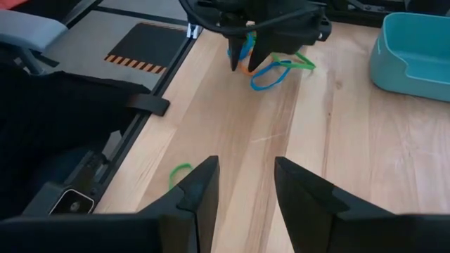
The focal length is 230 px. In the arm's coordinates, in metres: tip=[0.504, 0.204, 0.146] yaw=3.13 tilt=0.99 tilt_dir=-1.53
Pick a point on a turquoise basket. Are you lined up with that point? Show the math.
Turquoise basket: pixel (416, 45)
Spot straight below the gripper: (247, 232)
Gap right in the image ≈ 0.264 m
Gap up in the image ≈ 0.249 m
Image right, in the arm's axes = (cos(yaw), sin(yaw)) = (cos(3.13), sin(3.13)) = (-1.000, 0.012)
Image up, in the arm's axes = (-sin(yaw), cos(yaw)) = (-0.012, -1.000)
Move = gap right * image right + gap up * image up = 0.264 * (-1.000, 0.012) + 0.249 * (-0.012, -1.000) = (-0.267, -0.246) m
New position = tip + move = (0.504, 0.204) + (-0.267, -0.246) = (0.237, -0.042) m
Length of the move = sqrt((-0.267)^2 + (-0.246)^2) = 0.363 m
Lined up (within 0.02 m)? 0.363 >= 0.02, so no
